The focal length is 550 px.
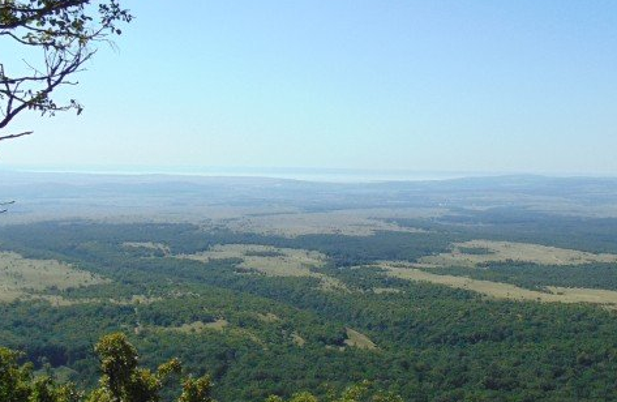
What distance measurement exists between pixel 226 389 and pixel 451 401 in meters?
30.5

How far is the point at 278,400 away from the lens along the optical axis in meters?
36.0

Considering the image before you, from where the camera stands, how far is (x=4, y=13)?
10.3 m

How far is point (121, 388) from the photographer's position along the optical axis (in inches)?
857

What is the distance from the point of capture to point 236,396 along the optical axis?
67.8m

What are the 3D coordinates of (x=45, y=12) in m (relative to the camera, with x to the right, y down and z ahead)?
(-4.37, -3.17, 10.41)

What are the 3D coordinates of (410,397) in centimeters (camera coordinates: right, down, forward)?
(1437, 2753, 7494)

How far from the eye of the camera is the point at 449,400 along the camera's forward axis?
73.9 metres

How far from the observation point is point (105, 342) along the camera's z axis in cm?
2222

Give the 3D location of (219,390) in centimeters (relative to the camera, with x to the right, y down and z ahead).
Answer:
(-1076, 2394, 7069)

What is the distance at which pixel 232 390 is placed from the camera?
7077cm

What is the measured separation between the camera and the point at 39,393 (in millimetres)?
20961

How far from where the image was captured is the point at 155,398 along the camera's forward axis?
22.7 meters
